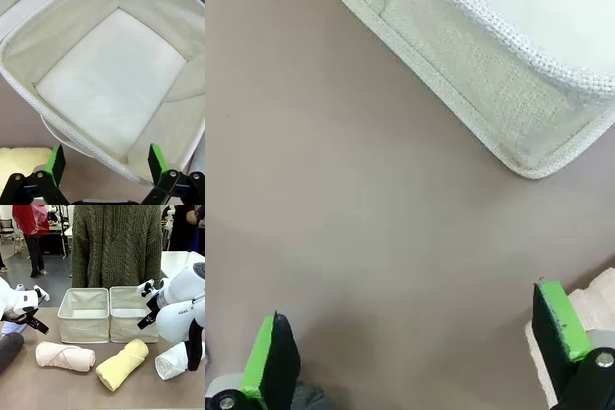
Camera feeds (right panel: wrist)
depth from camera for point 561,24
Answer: 23.7 centimeters from the camera.
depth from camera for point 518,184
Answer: 24.2 centimeters from the camera.
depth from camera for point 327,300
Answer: 25.2 centimeters from the camera.
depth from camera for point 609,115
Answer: 22.3 centimeters from the camera.
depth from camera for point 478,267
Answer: 24.3 centimeters from the camera.
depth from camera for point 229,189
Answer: 26.3 centimeters from the camera.
